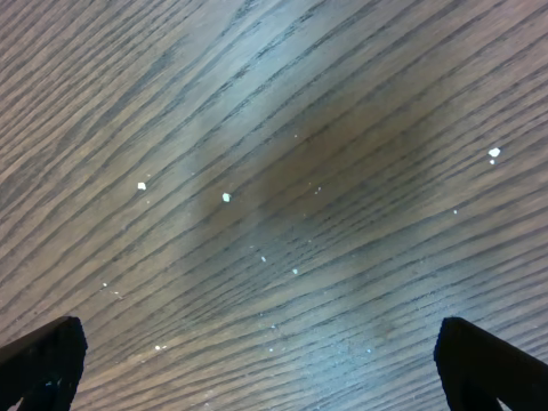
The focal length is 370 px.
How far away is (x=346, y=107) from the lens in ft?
0.529

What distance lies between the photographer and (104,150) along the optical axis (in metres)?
0.176

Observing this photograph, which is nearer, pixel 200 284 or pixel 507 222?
pixel 507 222

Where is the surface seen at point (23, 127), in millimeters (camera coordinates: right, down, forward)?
(-125, -39, 176)

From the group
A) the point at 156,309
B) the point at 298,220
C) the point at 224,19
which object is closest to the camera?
the point at 224,19

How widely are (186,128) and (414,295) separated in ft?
0.443

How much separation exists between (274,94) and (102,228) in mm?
111

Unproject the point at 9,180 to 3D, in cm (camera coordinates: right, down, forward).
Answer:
(-13.8, -1.3, 18.5)

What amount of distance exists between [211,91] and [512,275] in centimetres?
16.1

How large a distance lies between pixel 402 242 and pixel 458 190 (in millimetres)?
33

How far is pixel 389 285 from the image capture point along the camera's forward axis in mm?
183

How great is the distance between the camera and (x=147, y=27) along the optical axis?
0.159 metres

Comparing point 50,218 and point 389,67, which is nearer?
point 389,67

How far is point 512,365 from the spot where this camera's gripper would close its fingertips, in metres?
0.055

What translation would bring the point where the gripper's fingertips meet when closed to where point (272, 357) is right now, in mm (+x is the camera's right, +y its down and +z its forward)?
(4, 48, 106)

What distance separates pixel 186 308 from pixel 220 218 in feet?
0.183

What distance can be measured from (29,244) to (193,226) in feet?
0.313

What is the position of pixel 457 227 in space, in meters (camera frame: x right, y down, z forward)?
(0.083, 0.010, 0.172)

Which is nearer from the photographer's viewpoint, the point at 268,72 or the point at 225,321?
the point at 268,72

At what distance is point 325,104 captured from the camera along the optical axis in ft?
0.530

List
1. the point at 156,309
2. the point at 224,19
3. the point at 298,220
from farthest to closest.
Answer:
1. the point at 156,309
2. the point at 298,220
3. the point at 224,19

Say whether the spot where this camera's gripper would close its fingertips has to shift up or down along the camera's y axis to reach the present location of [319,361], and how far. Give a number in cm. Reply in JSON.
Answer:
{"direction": "down", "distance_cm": 4.9}

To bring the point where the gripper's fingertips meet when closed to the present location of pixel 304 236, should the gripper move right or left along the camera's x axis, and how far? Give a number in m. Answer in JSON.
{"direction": "right", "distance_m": 0.019}

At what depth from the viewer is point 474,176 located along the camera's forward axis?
165 mm

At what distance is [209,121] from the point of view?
168 millimetres

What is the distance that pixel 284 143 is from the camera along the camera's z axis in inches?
6.60

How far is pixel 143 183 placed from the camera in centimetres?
17.9
